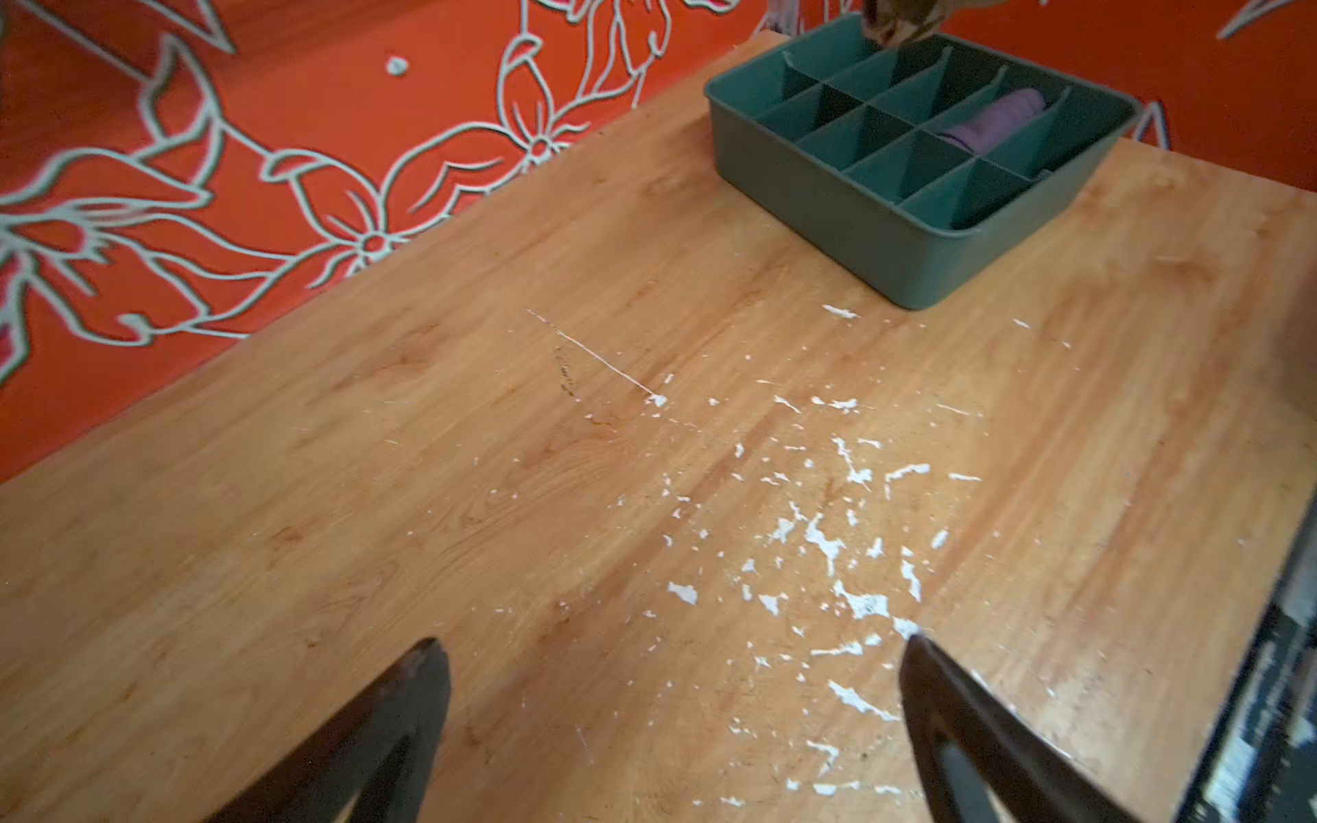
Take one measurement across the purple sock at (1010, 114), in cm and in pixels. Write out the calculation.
Actual size: about 8.3 cm
Edges: (960, 145), (1042, 96)
Size in pixels = sqrt((1042 - 960)^2 + (145 - 96)^2) = 96 px
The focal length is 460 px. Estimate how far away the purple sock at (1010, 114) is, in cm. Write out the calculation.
Distance from the camera = focal length * actual size / size in pixels = 460 * 8.3 / 96 = 39.8 cm
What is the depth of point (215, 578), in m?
0.34
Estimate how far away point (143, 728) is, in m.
0.29
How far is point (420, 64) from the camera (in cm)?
47.4
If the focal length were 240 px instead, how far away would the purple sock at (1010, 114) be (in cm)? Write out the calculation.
Distance from the camera = focal length * actual size / size in pixels = 240 * 8.3 / 96 = 20.8 cm
